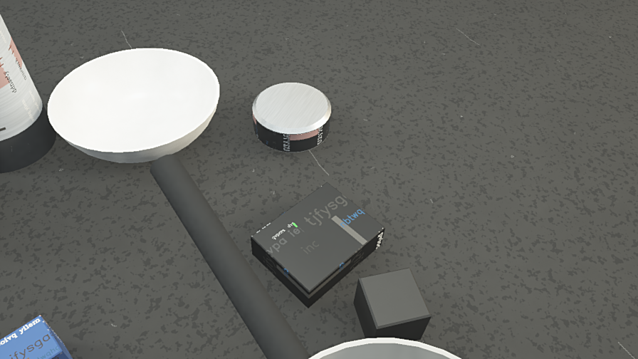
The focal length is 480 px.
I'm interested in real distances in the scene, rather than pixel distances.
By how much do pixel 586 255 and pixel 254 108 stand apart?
35.4cm

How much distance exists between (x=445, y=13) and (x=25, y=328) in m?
0.67

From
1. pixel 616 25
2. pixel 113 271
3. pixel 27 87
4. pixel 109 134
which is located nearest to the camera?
pixel 113 271

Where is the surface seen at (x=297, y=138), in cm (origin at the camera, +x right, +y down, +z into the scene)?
(-2.2, -4.2, 49.8)

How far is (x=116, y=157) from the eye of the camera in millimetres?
446

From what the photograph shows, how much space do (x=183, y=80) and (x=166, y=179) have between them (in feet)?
0.85

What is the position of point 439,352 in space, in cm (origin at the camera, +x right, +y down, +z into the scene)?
(7.0, 10.1, 28.0)

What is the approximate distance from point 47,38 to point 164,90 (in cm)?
21.6

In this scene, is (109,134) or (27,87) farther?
(109,134)

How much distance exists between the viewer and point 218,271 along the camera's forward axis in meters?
0.30

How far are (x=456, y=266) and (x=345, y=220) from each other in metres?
0.11

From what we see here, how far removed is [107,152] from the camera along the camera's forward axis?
0.44 meters

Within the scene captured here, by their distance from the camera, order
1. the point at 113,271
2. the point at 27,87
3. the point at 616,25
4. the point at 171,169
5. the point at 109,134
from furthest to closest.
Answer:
the point at 616,25 > the point at 109,134 > the point at 27,87 > the point at 113,271 > the point at 171,169

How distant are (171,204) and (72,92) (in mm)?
270

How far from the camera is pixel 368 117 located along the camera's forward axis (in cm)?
56.3

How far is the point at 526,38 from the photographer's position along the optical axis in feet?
2.29

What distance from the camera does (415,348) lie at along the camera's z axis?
0.932ft

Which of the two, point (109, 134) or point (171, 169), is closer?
point (171, 169)

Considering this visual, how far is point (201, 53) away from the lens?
25.00 inches

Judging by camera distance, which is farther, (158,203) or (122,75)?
(122,75)

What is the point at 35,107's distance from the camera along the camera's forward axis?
1.552 ft

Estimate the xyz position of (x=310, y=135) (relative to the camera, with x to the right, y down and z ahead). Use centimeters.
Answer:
(-0.9, -4.5, 50.1)

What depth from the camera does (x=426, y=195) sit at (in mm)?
487
